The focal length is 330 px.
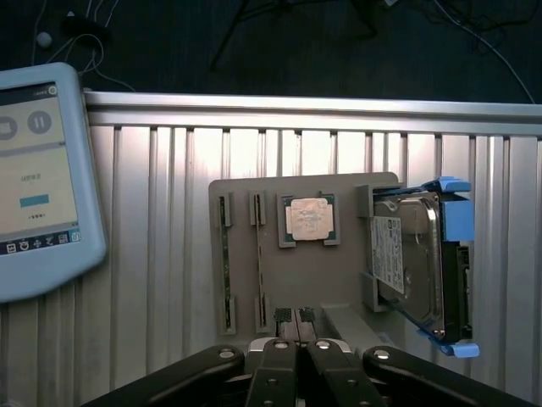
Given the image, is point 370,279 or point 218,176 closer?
point 370,279

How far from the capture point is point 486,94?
1227 millimetres

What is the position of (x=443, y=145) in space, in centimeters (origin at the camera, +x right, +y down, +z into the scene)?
(19.7, -7.1, 37.7)

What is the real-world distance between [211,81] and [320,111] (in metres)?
0.920

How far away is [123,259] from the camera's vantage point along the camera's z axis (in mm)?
364

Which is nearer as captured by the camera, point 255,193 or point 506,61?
point 255,193

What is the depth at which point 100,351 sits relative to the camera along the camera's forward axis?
1.189 ft

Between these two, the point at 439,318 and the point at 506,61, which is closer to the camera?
the point at 439,318

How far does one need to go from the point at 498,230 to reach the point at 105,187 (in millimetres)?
445

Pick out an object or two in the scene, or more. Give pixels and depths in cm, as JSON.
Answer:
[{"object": "table", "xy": [153, 254], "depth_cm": 36.6}, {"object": "ram", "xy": [258, 264], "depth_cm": 34.7}]

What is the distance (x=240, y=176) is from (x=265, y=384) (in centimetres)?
30.0

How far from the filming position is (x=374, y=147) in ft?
1.228

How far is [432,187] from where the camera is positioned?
0.232 m

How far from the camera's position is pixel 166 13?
1.200m

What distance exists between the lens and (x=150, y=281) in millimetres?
365

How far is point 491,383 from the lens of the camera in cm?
37.7

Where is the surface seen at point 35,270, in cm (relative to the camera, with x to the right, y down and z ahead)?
(-23.2, 6.2, 32.6)

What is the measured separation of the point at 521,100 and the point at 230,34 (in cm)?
109.4
